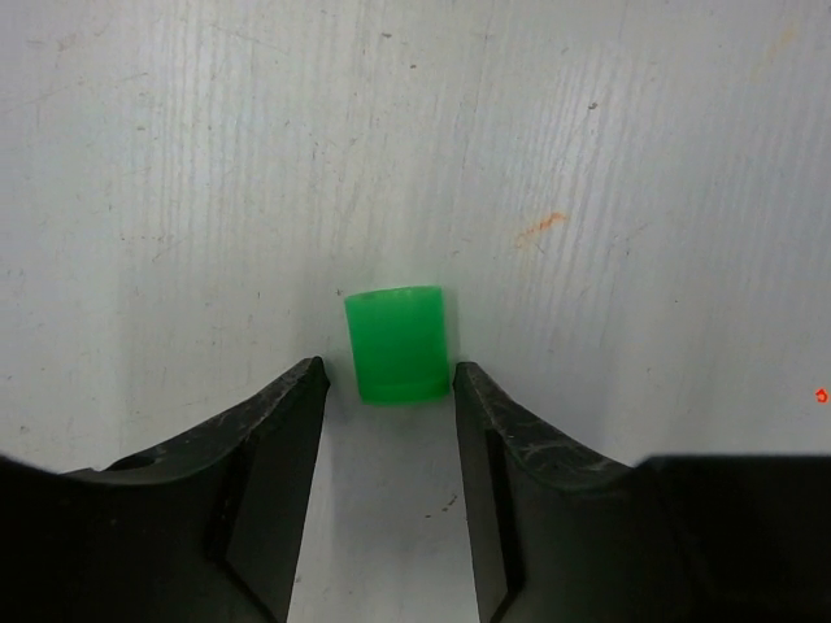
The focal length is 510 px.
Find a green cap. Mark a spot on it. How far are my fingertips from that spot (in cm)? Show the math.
Where the fingertips would meet: at (387, 374), depth ≈ 14.9 cm
Green cap: at (396, 325), depth ≈ 14.1 cm
Ahead = object depth - fingertip depth = 14.1 - 14.9 = -0.8 cm
Right of the fingertips ≈ 0.3 cm
Down from the fingertips ≈ -1.4 cm
Straight-line distance = √(ahead² + right² + down²) = √((-0.8)² + 0.3² + (-1.4)²) = 1.6 cm
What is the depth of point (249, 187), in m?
0.144
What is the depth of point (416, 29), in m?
0.134
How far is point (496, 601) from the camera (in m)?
0.086
